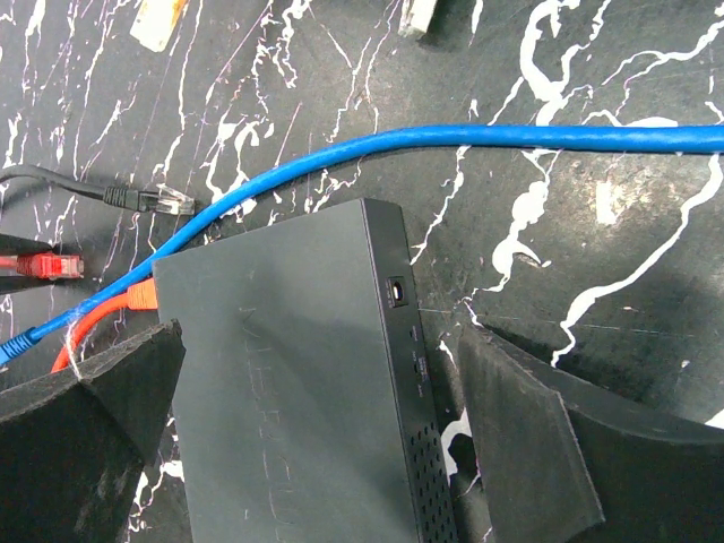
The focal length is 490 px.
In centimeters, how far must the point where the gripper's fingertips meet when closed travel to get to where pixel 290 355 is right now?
1.5

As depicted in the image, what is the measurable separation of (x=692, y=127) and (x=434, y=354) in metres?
0.09

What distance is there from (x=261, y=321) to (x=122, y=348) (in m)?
0.05

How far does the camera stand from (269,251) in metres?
0.16

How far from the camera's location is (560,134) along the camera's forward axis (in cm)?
13.6

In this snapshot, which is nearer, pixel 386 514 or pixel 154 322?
pixel 386 514

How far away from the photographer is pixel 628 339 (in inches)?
5.24

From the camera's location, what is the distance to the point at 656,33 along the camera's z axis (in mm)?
128

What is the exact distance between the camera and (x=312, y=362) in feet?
0.50

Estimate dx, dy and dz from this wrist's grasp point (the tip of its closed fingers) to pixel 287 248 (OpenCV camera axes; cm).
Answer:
(-1.0, -2.6, 0.6)

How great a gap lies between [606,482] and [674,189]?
0.09 meters

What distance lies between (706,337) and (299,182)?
13.5cm

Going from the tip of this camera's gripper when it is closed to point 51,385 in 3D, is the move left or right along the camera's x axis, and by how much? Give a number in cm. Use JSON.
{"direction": "left", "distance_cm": 4.6}

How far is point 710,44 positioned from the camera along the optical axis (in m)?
0.12

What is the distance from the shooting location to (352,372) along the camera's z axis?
146 mm

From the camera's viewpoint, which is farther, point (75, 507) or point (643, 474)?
point (75, 507)

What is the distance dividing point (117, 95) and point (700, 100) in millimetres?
242

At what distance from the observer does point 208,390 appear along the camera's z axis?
177 mm

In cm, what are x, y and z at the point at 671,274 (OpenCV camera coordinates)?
(7.9, 0.1, 12.8)

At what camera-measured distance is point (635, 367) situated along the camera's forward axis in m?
0.13

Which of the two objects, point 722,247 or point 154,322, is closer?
point 722,247

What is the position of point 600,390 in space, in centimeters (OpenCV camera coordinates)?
(4.5, 2.3, 9.4)

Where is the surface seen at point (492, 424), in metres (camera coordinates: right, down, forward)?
(0.031, 0.037, 0.118)

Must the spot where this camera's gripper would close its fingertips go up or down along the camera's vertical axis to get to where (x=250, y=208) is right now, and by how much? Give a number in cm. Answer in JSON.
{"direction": "up", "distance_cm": 4.5}

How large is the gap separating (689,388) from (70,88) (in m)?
0.31

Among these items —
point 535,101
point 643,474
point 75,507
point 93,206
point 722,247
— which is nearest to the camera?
point 643,474

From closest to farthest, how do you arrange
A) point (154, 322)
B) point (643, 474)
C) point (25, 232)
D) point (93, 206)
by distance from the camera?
point (643, 474) < point (154, 322) < point (93, 206) < point (25, 232)
